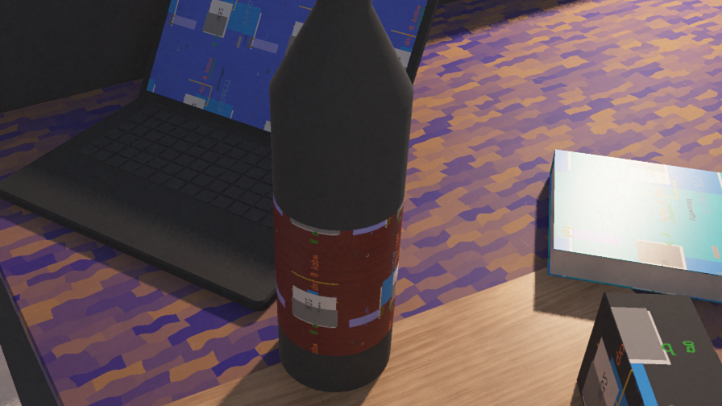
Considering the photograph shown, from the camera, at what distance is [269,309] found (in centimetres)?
64.6

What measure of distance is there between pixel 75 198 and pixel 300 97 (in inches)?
15.17

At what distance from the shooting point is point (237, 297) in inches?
25.33

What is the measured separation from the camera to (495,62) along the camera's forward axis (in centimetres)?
103.0

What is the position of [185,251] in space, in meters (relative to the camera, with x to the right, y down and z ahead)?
(-0.155, 0.043, 0.683)

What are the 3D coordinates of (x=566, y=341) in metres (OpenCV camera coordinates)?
(0.167, 0.113, 0.626)

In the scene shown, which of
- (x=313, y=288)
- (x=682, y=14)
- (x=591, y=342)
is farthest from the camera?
(x=682, y=14)

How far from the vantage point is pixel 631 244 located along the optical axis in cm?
68.1

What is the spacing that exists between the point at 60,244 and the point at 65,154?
0.133m

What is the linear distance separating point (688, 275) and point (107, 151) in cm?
57.4

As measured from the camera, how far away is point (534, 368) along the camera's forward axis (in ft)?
1.977

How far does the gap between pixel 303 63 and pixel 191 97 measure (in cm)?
46.0

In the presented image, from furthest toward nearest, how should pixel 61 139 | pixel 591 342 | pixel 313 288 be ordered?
pixel 61 139 → pixel 591 342 → pixel 313 288

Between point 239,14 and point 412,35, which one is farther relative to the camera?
point 239,14

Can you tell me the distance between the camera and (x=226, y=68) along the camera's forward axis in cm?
85.2

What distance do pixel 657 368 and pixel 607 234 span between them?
0.223m

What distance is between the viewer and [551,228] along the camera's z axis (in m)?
0.735

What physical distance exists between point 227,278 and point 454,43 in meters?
0.557

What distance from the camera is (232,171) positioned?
783 millimetres

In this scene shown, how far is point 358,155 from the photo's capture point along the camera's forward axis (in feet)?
1.480

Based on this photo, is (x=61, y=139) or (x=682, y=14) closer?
(x=61, y=139)

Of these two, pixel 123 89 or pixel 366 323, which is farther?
pixel 123 89

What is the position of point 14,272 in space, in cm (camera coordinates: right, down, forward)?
(-30.0, 6.0, 67.0)
